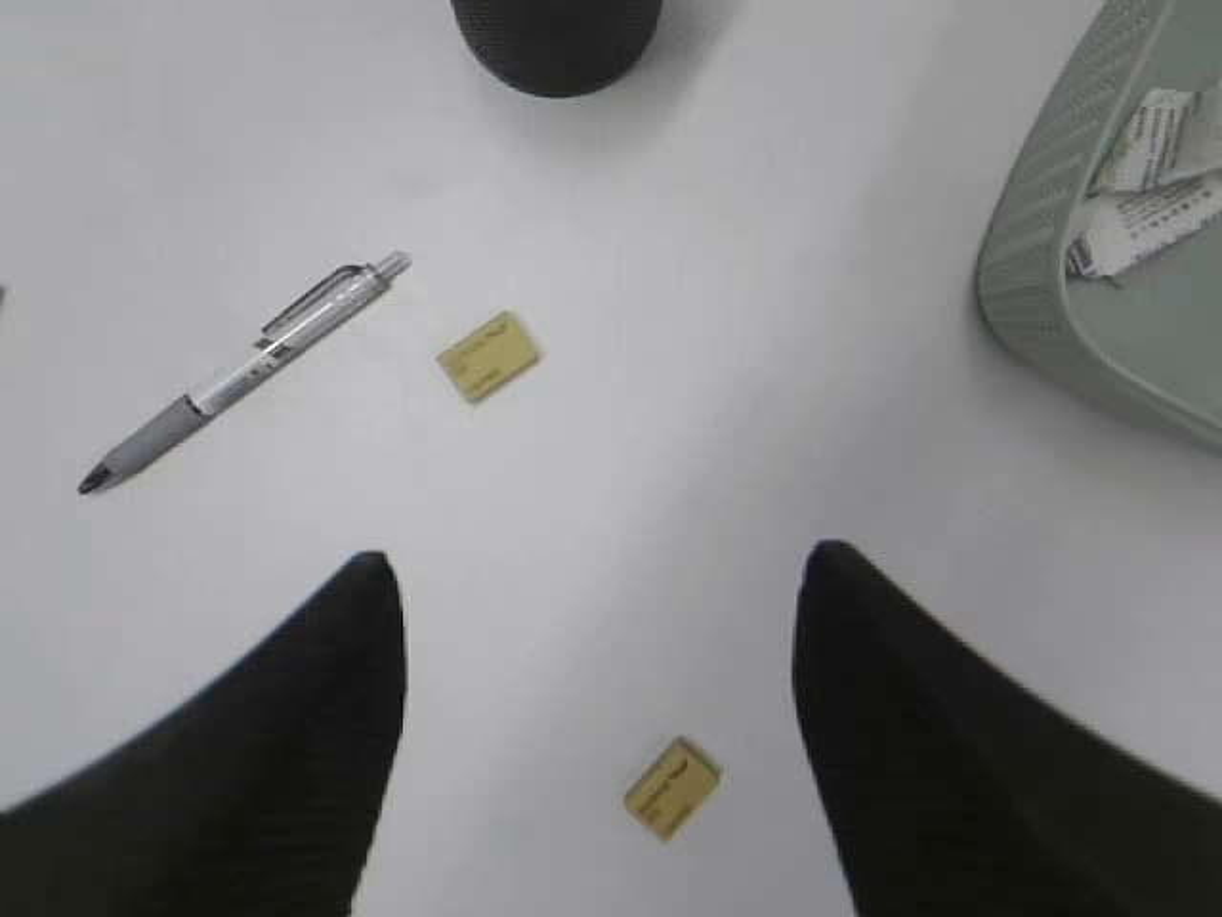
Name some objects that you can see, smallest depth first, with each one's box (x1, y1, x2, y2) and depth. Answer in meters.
black cylindrical container: [453, 0, 663, 97]; 0.313 m
yellow rectangular block: [437, 311, 540, 403]; 0.345 m
gray pen: [78, 252, 411, 495]; 0.346 m
white printed paper packet: [1067, 172, 1222, 279]; 0.353 m
yellow rectangular block: [626, 739, 722, 842]; 0.356 m
white printed paper packet: [1092, 78, 1222, 195]; 0.359 m
gray plastic bin: [978, 0, 1222, 447]; 0.363 m

